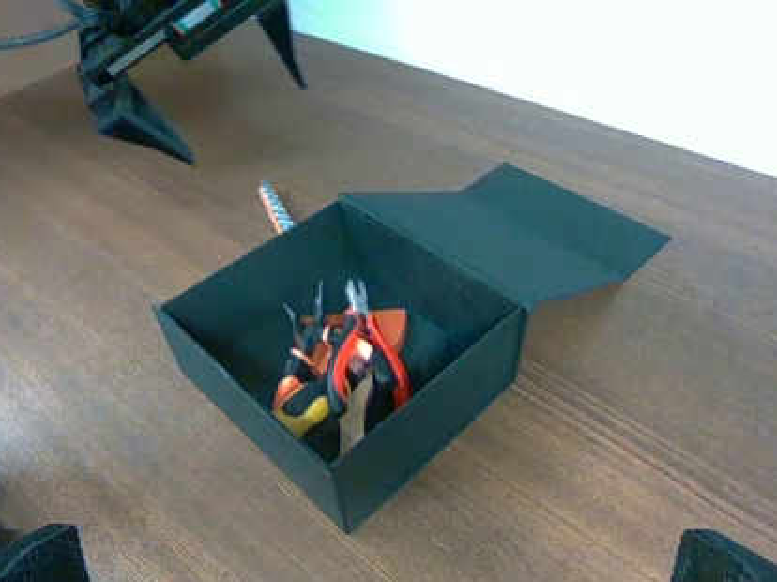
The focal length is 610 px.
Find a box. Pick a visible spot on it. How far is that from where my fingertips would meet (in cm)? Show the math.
Where the fingertips would meet: pixel (376, 559), depth: about 9.5 cm
Box: pixel (485, 250), depth: about 50.1 cm
Ahead = object depth - fingertip depth = 50.1 - 9.5 = 40.6 cm
Right of the fingertips: about 8.9 cm
Down from the fingertips: about -10.5 cm
Total distance = sqrt(ahead^2 + right^2 + down^2) = sqrt(40.6^2 + 8.9^2 + (-10.5)^2) = 42.9 cm
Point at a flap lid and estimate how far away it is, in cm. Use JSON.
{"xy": [543, 243], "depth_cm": 57.8}
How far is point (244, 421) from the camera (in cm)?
43.5
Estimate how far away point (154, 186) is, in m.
0.703
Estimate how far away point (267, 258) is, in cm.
49.6
